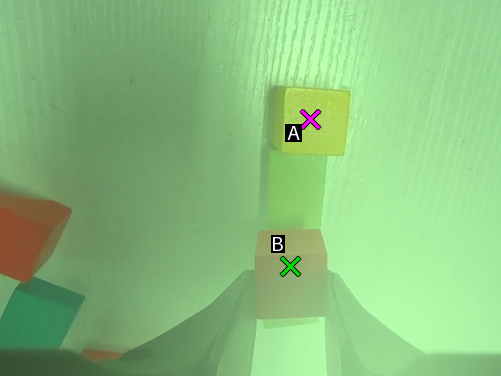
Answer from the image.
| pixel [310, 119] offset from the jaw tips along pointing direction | 1.8in. |
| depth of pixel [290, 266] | 5.7in. |
